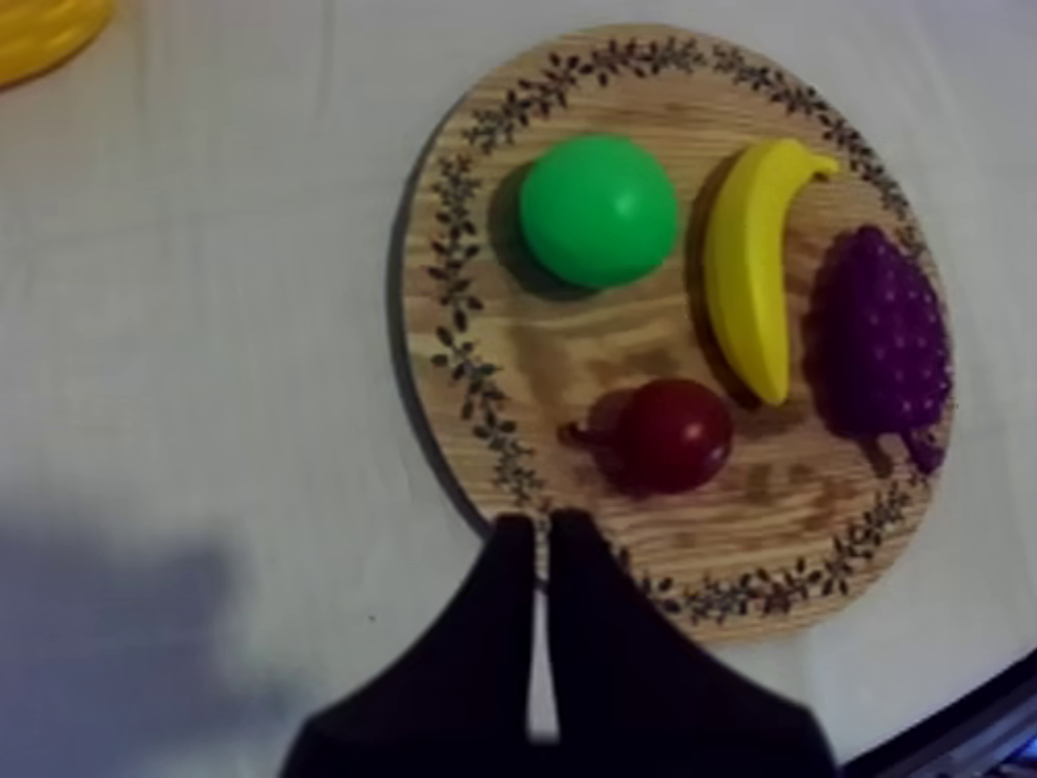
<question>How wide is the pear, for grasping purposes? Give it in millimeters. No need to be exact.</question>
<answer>70</answer>
